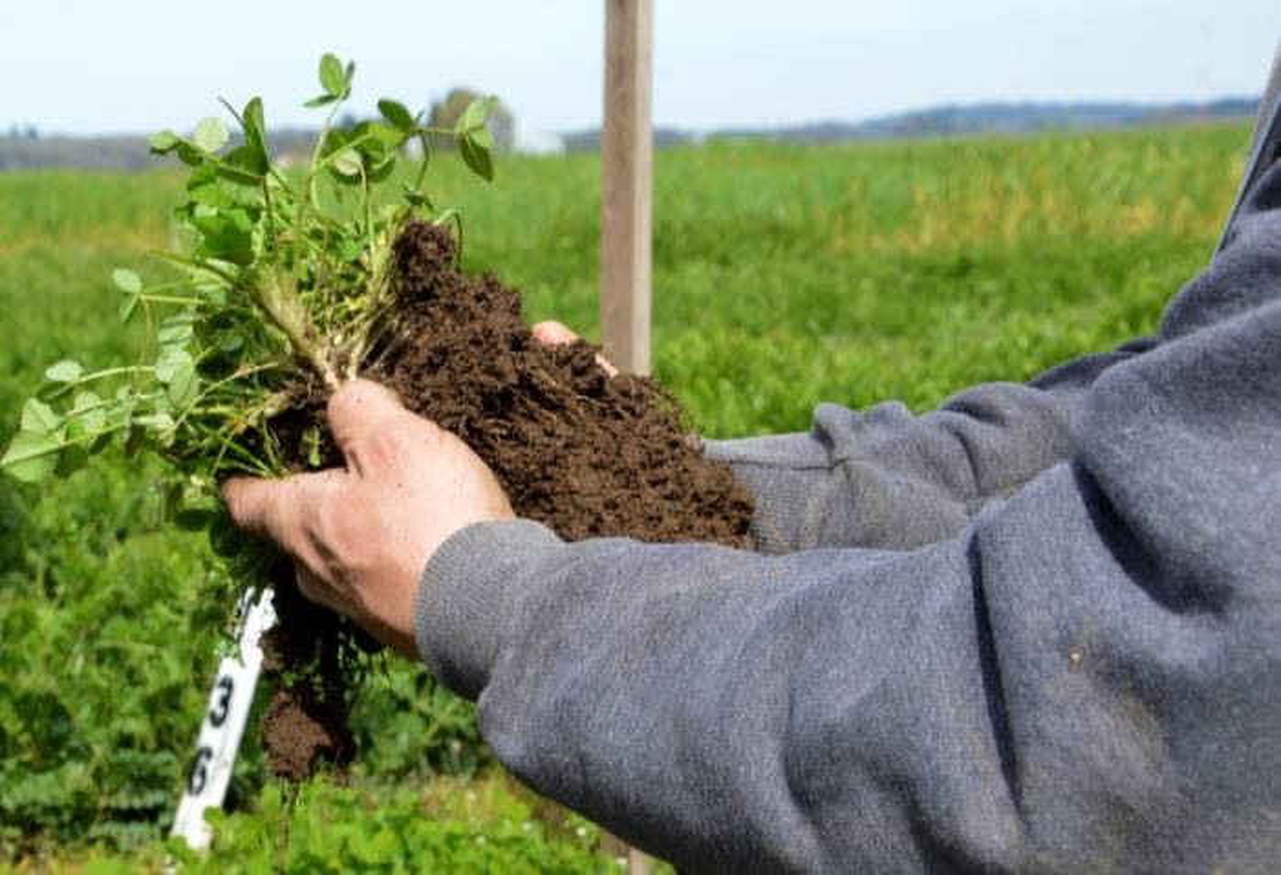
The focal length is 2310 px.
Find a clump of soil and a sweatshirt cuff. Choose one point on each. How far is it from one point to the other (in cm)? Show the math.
Clump of soil: pixel (526, 443), depth: about 109.5 cm
Sweatshirt cuff: pixel (473, 597), depth: about 93.9 cm
Offset in the image plane: about 6.4 cm
Depth offset = 109.5 - 93.9 = 15.6 cm
Total distance = sqrt(offset in the image plane^2 + depth offset^2) = sqrt(6.4^2 + 15.6^2) = 16.9 cm
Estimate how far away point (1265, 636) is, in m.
0.779
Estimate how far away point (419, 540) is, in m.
0.974
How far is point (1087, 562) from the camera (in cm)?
81.4
